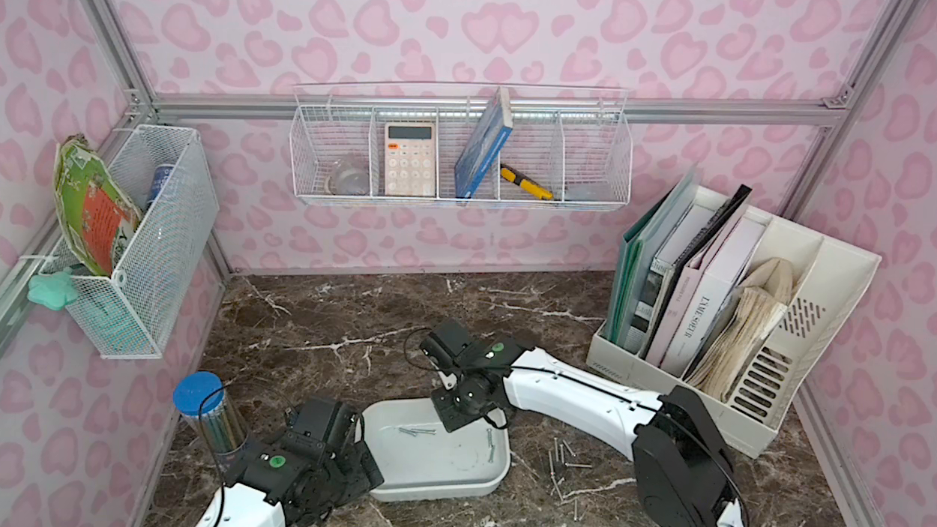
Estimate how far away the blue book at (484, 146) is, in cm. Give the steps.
Opposite edges: (457, 200), (511, 91)
Actual size ≈ 19.8 cm
Size in the image = √((511 − 457)² + (200 − 91)²) = 122 px
Focal length ≈ 560 px
Distance from the camera = focal length × actual size ÷ size in the image = 560 × 19.8 ÷ 122 = 90.9 cm
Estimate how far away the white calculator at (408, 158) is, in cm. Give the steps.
Opposite edges: (408, 121), (408, 196)
Actual size ≈ 13.1 cm
Size in the image = 196 − 121 = 75 px
Distance from the camera = focal length × actual size ÷ size in the image = 560 × 13.1 ÷ 75 = 97.8 cm
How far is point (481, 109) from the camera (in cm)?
95.1
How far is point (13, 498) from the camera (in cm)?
70.9
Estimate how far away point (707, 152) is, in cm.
106.6
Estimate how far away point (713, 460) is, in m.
0.572
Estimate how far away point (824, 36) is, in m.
0.898
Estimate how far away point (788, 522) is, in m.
0.878
